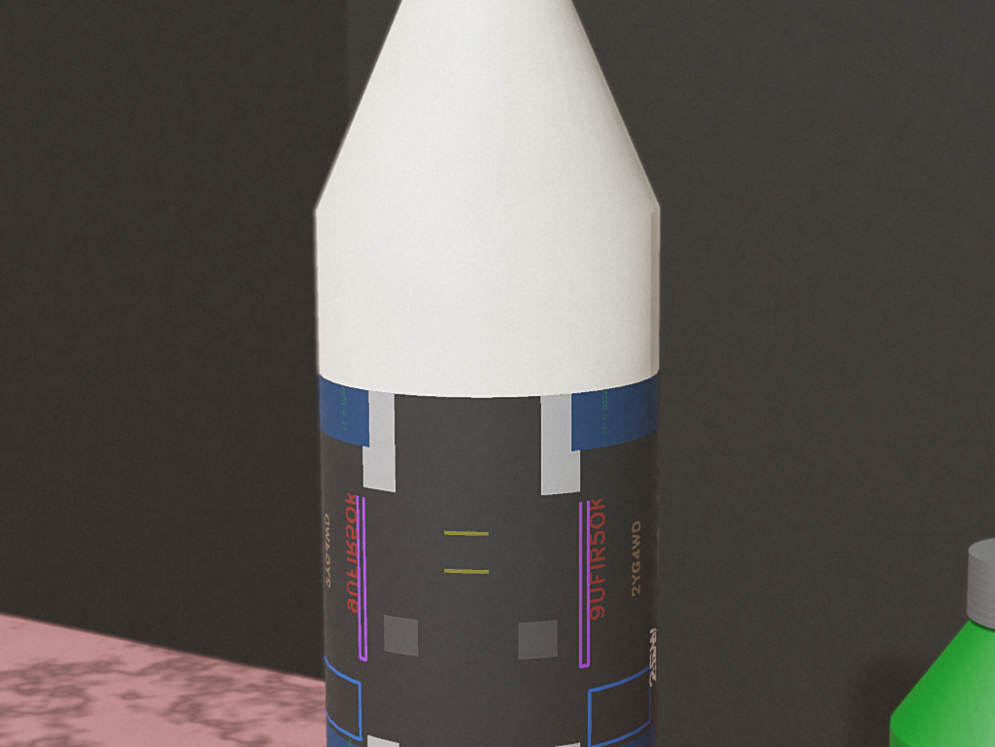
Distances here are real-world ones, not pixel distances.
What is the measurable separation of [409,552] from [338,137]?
268.0cm

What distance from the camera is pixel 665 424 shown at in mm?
1013

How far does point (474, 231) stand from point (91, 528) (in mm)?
2984

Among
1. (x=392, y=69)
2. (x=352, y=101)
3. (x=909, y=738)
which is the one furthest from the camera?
(x=352, y=101)

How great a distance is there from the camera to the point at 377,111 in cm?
46.2

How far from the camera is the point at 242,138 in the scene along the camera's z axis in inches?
124.35

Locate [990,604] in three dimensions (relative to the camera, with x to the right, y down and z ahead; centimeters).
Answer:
(9.8, 4.6, 43.0)

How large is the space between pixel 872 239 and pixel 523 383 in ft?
1.71

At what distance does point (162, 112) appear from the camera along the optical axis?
3198 mm

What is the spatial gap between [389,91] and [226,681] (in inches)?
13.73

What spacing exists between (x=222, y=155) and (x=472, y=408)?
2772mm

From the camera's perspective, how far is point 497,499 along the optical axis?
1.488 feet

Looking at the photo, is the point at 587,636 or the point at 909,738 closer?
the point at 909,738

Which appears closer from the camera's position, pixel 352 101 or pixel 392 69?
pixel 392 69

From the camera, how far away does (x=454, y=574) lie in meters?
0.46

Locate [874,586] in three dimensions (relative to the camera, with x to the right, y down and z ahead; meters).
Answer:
(0.168, 0.095, 0.964)

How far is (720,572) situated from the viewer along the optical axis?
1.01 m

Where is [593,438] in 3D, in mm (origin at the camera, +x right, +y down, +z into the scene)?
(20, 14, 459)

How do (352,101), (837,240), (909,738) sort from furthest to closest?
(352,101), (837,240), (909,738)

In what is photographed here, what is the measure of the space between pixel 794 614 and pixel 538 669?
0.55 metres

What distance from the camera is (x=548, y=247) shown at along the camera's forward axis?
44.7cm

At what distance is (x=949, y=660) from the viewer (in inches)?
17.27

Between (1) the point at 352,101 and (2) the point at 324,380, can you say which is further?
(1) the point at 352,101
